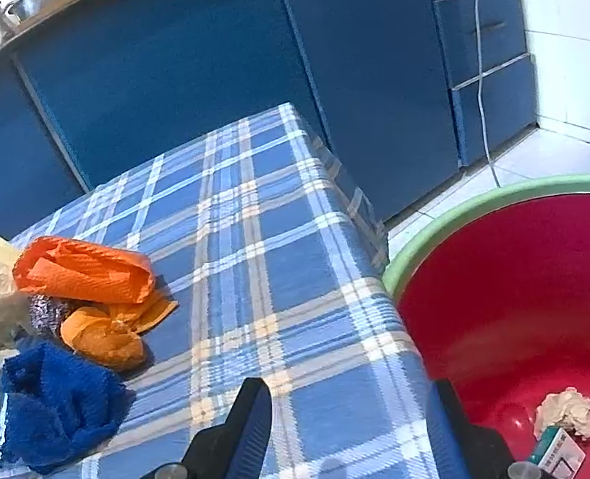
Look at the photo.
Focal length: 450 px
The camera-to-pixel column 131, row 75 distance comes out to 66.7 cm.
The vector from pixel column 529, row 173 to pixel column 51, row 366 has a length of 123.5 cm.
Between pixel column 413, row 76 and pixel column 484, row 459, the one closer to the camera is pixel column 484, row 459.
